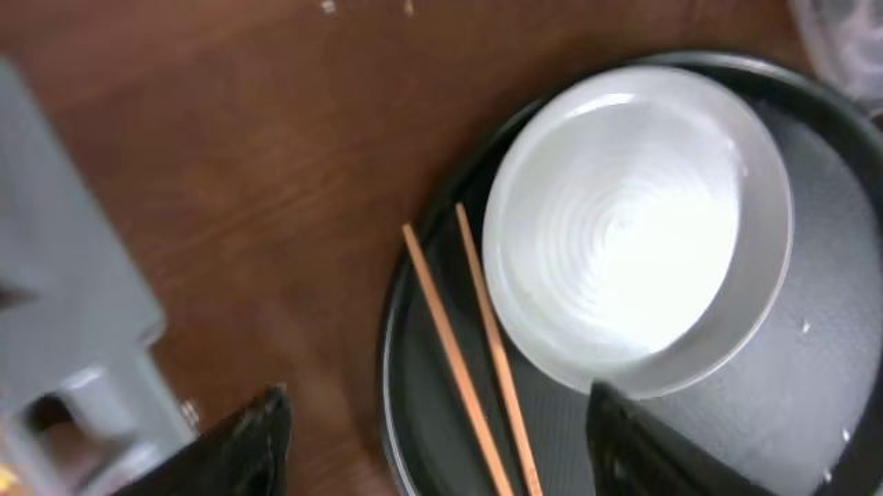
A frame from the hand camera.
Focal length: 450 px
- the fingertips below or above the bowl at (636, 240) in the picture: below
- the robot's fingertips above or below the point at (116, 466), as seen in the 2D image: above
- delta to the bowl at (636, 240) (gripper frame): right 4.7 inches; down 1.7 inches; forward 7.0 inches
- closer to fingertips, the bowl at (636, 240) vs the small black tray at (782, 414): bowl
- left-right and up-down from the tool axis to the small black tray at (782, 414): right 9.3 inches; down 6.5 inches
